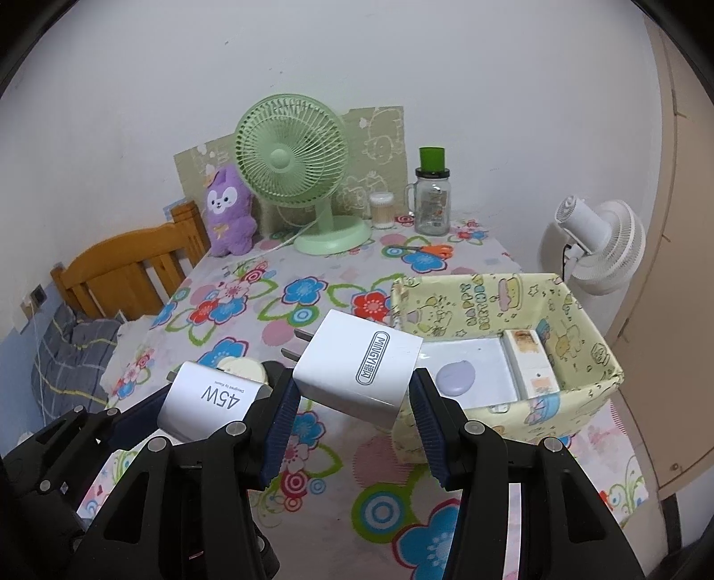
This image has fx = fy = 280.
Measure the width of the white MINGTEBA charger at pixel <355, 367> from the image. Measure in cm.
Around 4.4 centimetres.
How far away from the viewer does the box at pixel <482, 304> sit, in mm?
Around 275 millimetres.
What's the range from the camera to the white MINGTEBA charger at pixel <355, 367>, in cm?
Around 10.7 centimetres.
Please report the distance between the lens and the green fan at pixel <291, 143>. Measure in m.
Around 0.373 metres.
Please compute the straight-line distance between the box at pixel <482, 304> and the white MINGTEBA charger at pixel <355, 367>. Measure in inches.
Around 8.6 inches.
